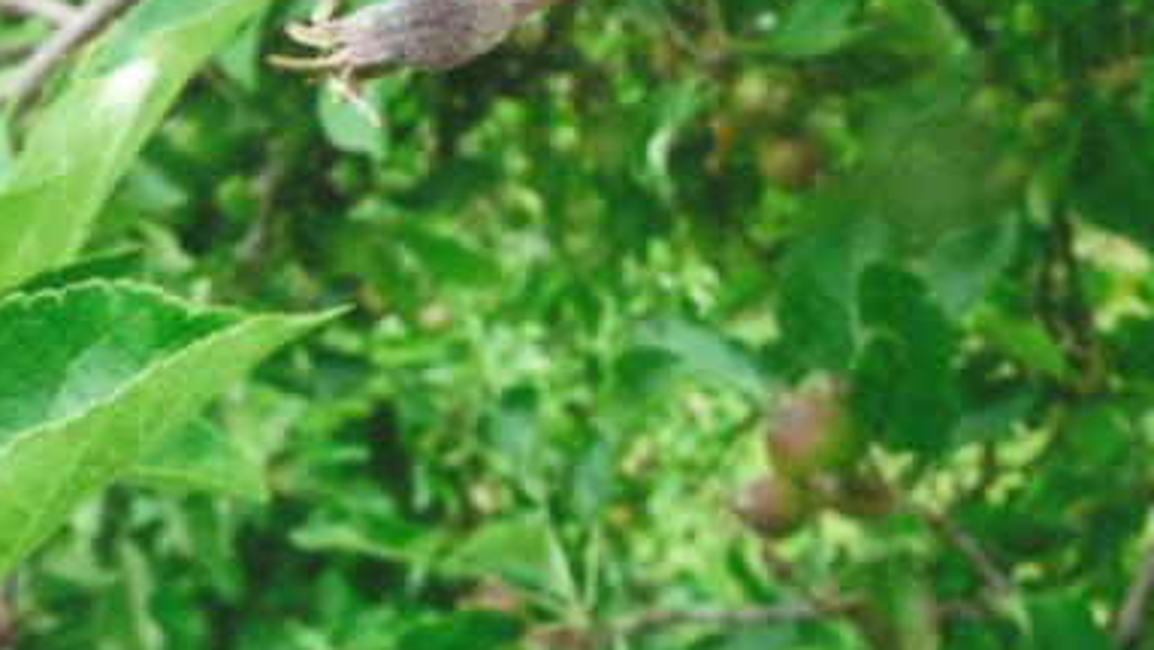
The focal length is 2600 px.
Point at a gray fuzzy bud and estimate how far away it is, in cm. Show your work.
Position in the image: (409, 28)
Endpoints: (276, 61), (515, 7)
Size in pixels = √((515 − 276)² + (61 − 7)²) = 245 px
Actual size ≈ 2.1 cm
Depth = focal length × actual size ÷ size in pixels = 2600 × 2.1 ÷ 245 = 22.3 cm
